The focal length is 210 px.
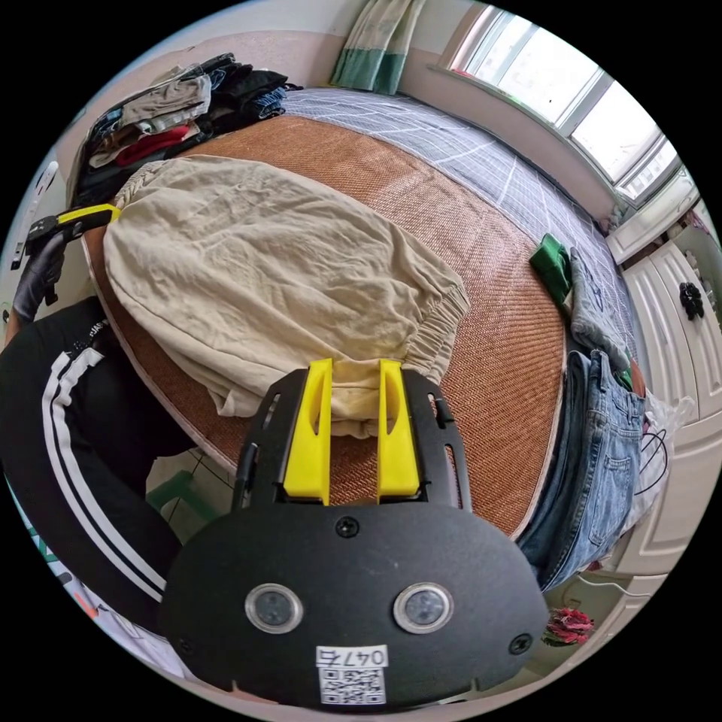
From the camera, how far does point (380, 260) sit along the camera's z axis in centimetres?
19.6

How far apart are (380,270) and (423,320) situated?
64 mm

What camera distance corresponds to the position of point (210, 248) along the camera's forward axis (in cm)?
16.7

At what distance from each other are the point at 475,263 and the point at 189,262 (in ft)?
1.185

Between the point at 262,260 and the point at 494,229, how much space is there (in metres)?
0.415

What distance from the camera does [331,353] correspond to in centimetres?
17.1

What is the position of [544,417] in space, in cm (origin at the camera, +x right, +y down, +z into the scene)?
(25.3, 7.0, 22.3)

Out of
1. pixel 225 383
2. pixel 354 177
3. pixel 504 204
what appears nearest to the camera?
pixel 225 383

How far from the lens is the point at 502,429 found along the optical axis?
0.204 meters

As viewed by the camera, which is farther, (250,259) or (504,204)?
(504,204)

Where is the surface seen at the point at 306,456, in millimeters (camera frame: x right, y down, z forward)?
(-20, 32, 69)

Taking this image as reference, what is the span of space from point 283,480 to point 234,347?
130mm

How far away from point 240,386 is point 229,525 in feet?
0.416

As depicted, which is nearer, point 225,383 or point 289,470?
point 289,470

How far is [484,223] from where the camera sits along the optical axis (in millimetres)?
313

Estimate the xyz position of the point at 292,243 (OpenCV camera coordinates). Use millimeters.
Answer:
(-68, -120, 180)

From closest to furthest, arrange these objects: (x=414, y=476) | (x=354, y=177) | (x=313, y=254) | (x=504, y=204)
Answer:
(x=414, y=476) < (x=313, y=254) < (x=354, y=177) < (x=504, y=204)

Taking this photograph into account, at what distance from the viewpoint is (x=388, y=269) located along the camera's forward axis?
197mm

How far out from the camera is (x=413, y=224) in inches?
10.37

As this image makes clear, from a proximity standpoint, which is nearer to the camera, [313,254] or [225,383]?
[225,383]

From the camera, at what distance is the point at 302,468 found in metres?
0.065

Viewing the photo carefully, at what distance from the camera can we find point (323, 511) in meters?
0.048

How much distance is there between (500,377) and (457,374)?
6.4 centimetres
